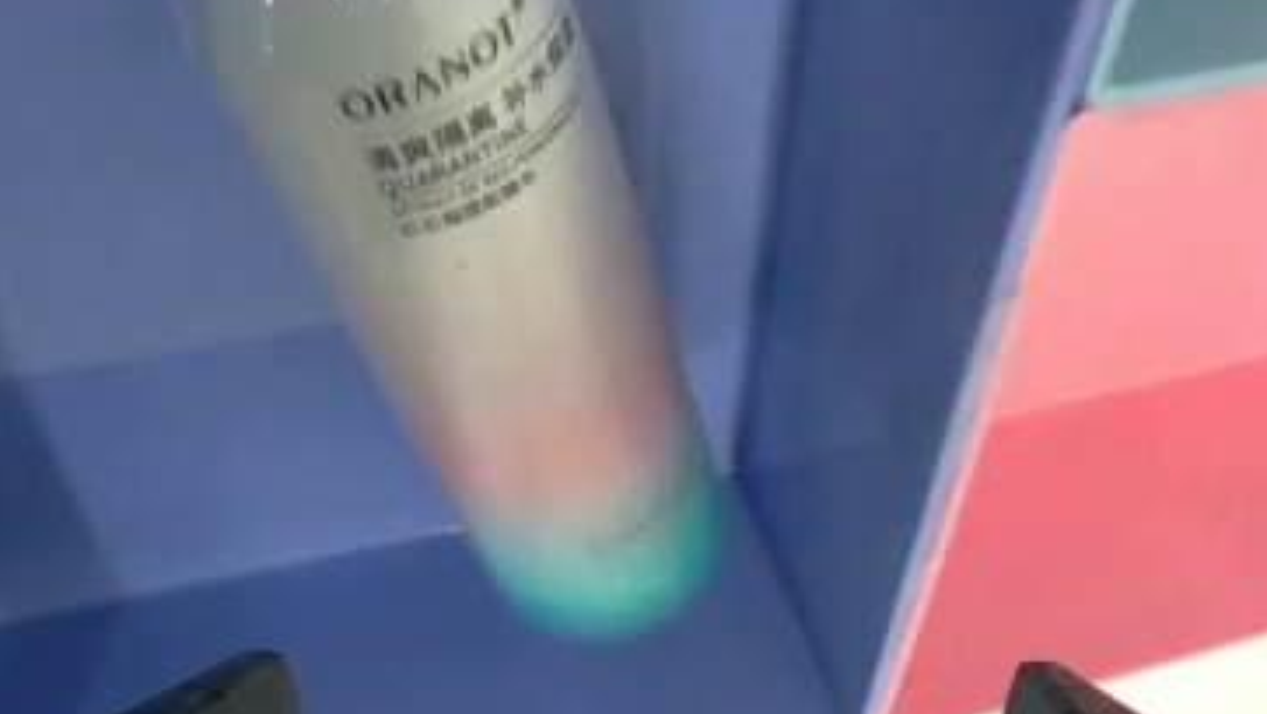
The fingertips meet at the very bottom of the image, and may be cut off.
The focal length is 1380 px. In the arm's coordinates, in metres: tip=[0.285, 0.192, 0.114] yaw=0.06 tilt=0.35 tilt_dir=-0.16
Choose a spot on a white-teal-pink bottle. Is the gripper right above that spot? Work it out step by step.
White-teal-pink bottle: pixel (435, 176)
Spot straight below the gripper: (515, 340)
Error right in the picture: about -0.005 m
Error up in the picture: about 0.028 m
Picture right, in the arm's axes = (cos(yaw), sin(yaw)) = (cos(0.06), sin(0.06)) = (0.998, 0.060)
Picture up, in the arm's axes = (-sin(yaw), cos(yaw)) = (-0.060, 0.998)
Move = error right * picture right + error up * picture up = -0.005 * (0.998, 0.060) + 0.028 * (-0.060, 0.998) = (-0.007, 0.028) m
New position = tip + move = (0.285, 0.192) + (-0.007, 0.028) = (0.278, 0.220) m
Length of the move = sqrt((-0.007)^2 + 0.028^2) = 0.029 m
Lined up (within 0.02 m)? 0.029 >= 0.02, so no
